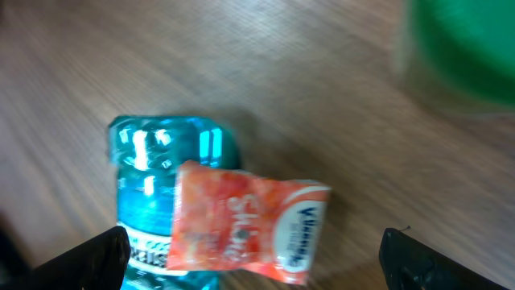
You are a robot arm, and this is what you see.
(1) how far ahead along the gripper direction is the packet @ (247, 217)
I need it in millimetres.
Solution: 22
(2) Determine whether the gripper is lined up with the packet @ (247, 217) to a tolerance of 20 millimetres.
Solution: Yes.
